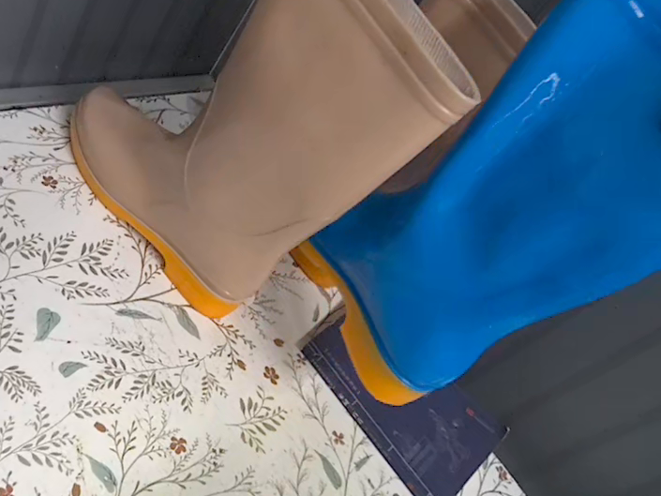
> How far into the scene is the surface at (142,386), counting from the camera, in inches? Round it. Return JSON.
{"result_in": 18}
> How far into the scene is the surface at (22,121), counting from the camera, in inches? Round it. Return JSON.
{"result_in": 21}
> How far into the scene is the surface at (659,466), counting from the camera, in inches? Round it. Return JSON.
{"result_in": 27}
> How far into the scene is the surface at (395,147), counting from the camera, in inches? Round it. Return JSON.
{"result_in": 17}
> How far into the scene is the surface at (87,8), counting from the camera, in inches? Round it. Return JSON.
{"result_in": 23}
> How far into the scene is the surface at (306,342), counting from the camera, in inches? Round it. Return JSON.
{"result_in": 24}
